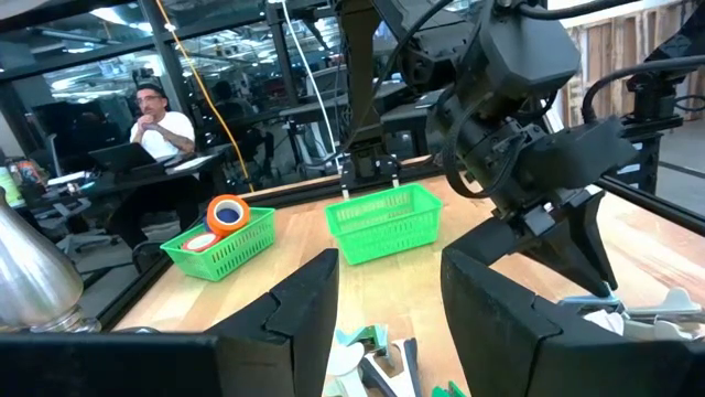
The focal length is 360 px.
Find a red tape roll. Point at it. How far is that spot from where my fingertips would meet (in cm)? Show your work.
Where the fingertips would meet: pixel (388, 264), depth ≈ 11.0 cm
Red tape roll: pixel (226, 203), depth ≈ 56.4 cm
Ahead = object depth − fingertip depth = 56.4 − 11.0 = 45.4 cm
Right of the fingertips ≈ -21.5 cm
Down from the fingertips ≈ -1.7 cm
Straight-line distance = √(ahead² + right² + down²) = √(45.4² + (-21.5)² + (-1.7)²) = 50.3 cm
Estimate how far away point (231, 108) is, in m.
3.037
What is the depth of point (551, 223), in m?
0.264
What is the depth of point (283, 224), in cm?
70.6
